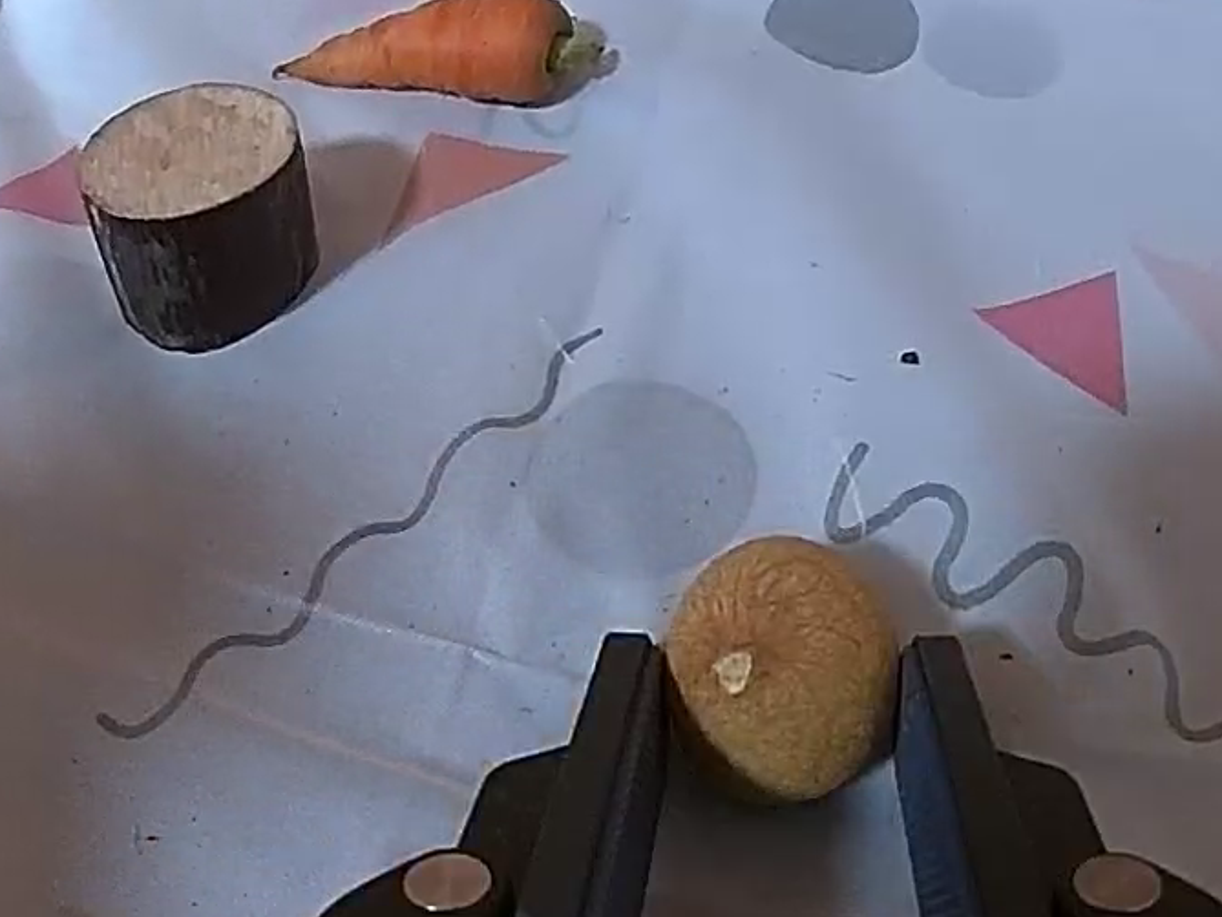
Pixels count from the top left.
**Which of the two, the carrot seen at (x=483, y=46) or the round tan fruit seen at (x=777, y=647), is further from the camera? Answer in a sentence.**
As for the carrot seen at (x=483, y=46) and the round tan fruit seen at (x=777, y=647), the farther away is the carrot.

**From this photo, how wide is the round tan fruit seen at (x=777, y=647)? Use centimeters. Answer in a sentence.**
The round tan fruit seen at (x=777, y=647) is roughly 2.7 cm across.

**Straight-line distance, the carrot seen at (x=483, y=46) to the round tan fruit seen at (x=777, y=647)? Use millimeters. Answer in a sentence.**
The real-world distance between the carrot seen at (x=483, y=46) and the round tan fruit seen at (x=777, y=647) is approximately 125 mm.

